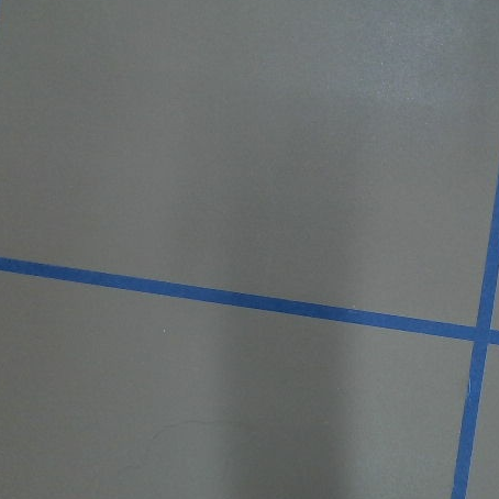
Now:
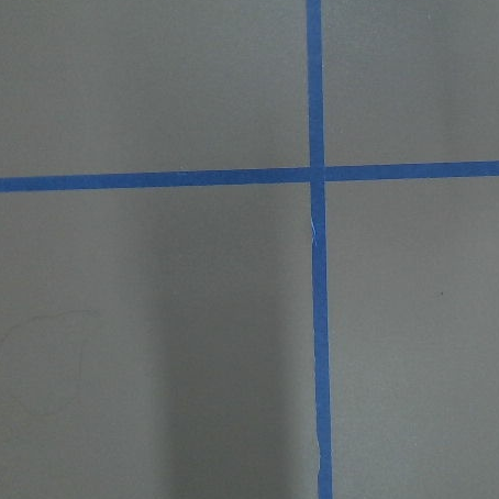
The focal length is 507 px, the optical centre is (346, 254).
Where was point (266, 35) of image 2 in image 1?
[455, 196]
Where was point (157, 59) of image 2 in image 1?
[348, 201]
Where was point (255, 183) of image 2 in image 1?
[421, 333]
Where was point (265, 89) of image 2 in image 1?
[446, 247]
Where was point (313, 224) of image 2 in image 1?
[470, 382]
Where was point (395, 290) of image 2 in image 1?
out of view
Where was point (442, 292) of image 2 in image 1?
out of view
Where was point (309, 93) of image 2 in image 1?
[487, 258]
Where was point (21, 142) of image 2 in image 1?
[206, 255]
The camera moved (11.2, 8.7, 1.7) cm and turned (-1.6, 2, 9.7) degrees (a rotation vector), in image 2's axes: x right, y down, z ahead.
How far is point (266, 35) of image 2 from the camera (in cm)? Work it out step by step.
Match in image 1: (455, 196)
Lens distortion: small
Without the rotation = (455, 196) rotated by (1.6, -2, -9.7) degrees = (425, 166)
Shift in x = 425 - 266 = 159 px
Pixels from centre = 425 - 346 = 79 px
Depth = (focal length * move right - pixels from centre * move ahead) / shift = (507 * 11.2 - 79 * 1.7) / 159 = (5678.4 - 134.3) / 159 = 5544.1 / 159 = 34.9 cm
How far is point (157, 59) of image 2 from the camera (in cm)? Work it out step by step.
Match in image 1: (348, 201)
Lens distortion: small
Without the rotation = (348, 201) rotated by (1.6, -2, -9.7) degrees = (320, 189)
Shift in x = 320 - 157 = 163 px
Pixels from centre = 320 - 346 = -26 px
Depth = (focal length * move right - pixels from centre * move ahead) / shift = (507 * 11.2 - (-26) * 1.7) / 163 = (5678.4 - (-44.2)) / 163 = 5722.6 / 163 = 35.1 cm
